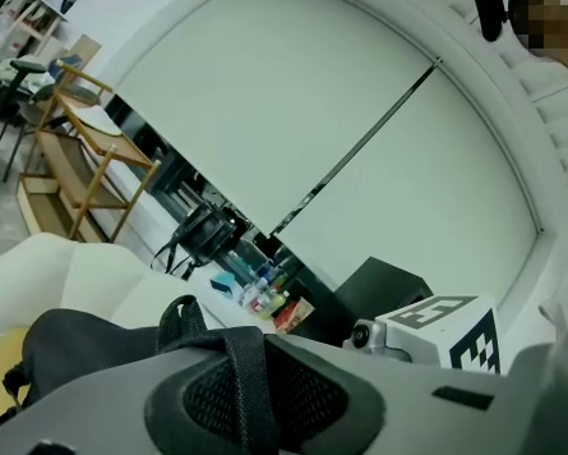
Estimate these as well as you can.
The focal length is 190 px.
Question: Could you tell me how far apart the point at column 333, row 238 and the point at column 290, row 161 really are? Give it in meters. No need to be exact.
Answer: Approx. 0.48 metres.

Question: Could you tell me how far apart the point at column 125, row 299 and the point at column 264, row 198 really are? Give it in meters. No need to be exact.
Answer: Approx. 0.80 metres.

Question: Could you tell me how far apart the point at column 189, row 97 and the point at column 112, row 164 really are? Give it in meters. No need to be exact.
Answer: Approx. 0.67 metres.

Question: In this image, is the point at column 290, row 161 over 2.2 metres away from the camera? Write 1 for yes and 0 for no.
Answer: 0

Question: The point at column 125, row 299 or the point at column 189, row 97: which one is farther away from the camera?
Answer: The point at column 189, row 97.

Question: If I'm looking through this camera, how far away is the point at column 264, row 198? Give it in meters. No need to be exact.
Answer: Approx. 1.04 metres.

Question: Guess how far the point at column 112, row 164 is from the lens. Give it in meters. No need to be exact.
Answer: Approx. 0.97 metres.

